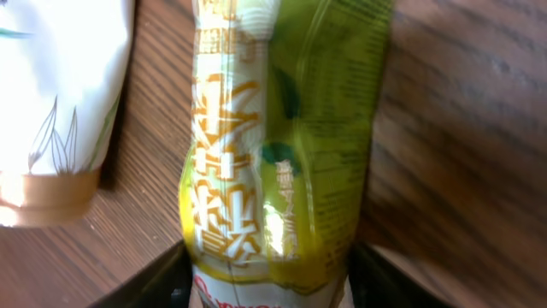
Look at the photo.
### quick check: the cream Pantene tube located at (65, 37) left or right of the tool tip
Relative to my fingers, the cream Pantene tube located at (65, 37) is on my left.

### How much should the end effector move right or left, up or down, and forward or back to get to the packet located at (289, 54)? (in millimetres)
The three-part move needed to put the fingertips on the packet located at (289, 54) is 5 millimeters to the right, 65 millimeters up and 2 millimeters back.

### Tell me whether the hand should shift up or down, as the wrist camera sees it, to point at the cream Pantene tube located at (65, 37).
In the wrist camera image, pointing straight at the cream Pantene tube located at (65, 37) requires the gripper to move up.

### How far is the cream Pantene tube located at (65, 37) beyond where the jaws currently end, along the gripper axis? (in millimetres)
The gripper's remaining advance to be level with the cream Pantene tube located at (65, 37) is 52 millimeters.

